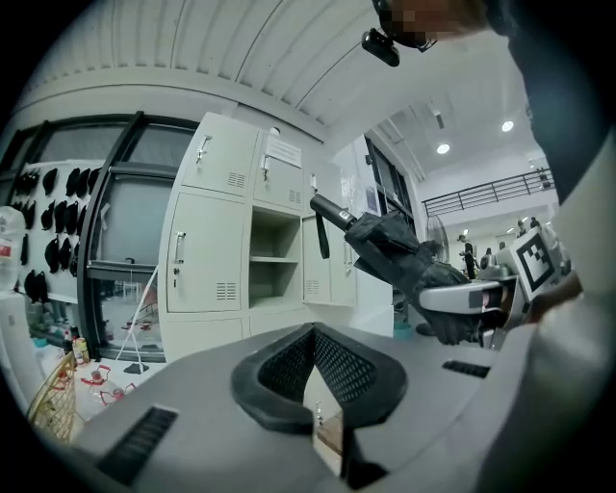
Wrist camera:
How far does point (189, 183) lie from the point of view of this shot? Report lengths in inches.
17.0 in
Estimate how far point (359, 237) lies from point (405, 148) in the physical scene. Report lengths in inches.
259.1 in
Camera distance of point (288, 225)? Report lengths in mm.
865 mm
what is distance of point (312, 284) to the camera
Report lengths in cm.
64.6 cm
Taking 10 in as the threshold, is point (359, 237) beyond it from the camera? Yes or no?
No
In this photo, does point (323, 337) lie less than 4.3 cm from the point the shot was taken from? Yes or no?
No
